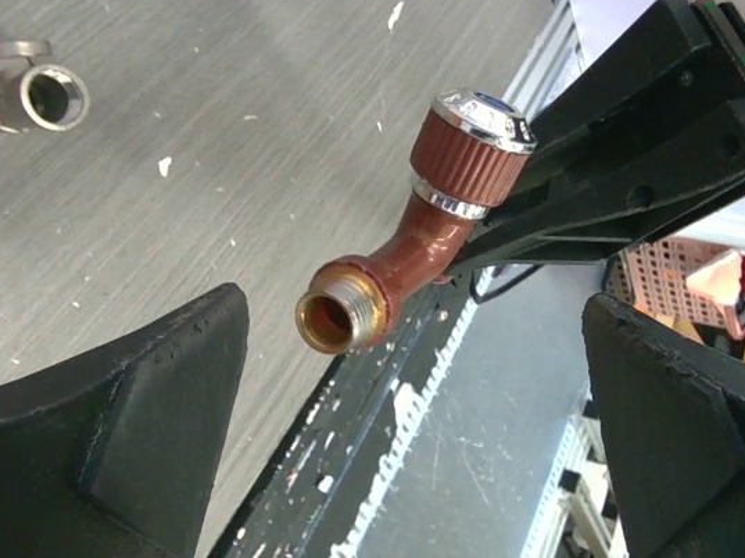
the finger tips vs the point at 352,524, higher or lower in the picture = Higher.
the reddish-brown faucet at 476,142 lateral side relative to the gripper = Right.
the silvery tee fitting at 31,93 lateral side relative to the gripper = Left.
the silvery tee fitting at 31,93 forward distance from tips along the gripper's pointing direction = 11cm.
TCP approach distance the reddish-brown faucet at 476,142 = 6cm.
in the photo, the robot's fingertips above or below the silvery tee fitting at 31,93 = Below.
